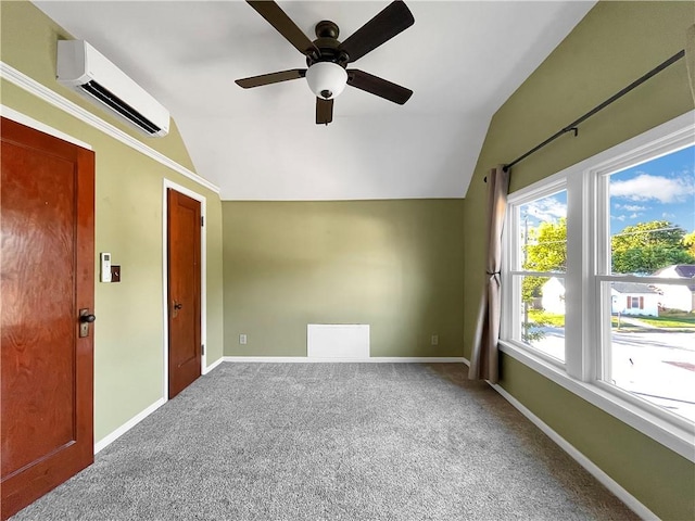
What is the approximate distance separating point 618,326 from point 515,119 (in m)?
1.87

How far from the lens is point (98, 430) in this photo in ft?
6.66

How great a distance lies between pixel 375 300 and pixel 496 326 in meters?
1.53

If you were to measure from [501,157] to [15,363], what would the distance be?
3857 millimetres

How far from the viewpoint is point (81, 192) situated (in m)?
1.88

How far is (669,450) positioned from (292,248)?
11.7ft

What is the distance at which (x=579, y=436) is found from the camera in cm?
189

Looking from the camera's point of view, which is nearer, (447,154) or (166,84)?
(166,84)

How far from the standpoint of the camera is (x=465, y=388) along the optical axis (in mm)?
3033

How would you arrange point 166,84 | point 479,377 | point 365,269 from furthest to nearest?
1. point 365,269
2. point 479,377
3. point 166,84

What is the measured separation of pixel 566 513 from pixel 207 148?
4.11m

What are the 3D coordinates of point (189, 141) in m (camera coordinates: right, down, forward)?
(-1.72, -1.30, 3.21)

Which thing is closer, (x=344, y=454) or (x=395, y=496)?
(x=395, y=496)

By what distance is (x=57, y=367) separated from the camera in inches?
68.6

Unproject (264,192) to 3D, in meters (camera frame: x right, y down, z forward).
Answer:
(-1.08, -0.88, 3.82)

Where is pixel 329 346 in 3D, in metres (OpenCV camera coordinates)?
(-0.24, 1.14, 3.90)

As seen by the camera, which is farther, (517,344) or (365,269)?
(365,269)

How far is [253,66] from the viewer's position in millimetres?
2234

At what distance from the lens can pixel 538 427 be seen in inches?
89.9

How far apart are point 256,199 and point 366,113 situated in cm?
181

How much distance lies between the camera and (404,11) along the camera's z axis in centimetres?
134

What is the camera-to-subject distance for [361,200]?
3920 millimetres

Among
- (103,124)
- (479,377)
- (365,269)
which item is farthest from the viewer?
(365,269)
